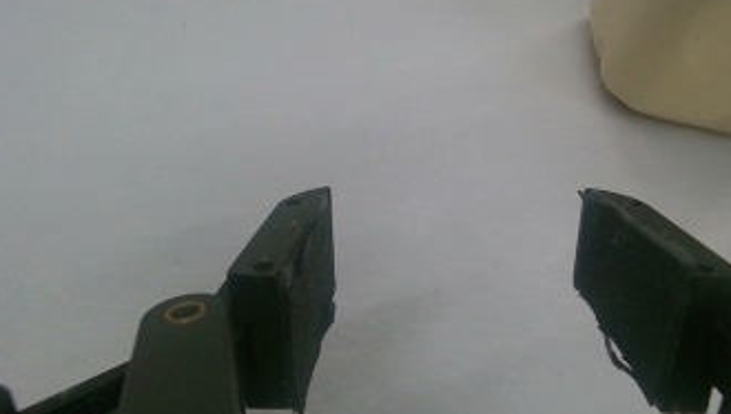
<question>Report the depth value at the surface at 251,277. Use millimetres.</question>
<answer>approximately 69 millimetres</answer>
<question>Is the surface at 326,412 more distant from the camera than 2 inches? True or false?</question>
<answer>true</answer>
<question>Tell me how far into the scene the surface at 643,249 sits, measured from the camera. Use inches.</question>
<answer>approximately 3.0 inches</answer>
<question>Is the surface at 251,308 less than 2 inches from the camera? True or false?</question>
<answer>false</answer>
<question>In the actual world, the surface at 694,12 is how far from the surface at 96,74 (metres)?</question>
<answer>approximately 0.205 metres</answer>
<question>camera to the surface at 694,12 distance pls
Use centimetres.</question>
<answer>approximately 15.2 centimetres</answer>
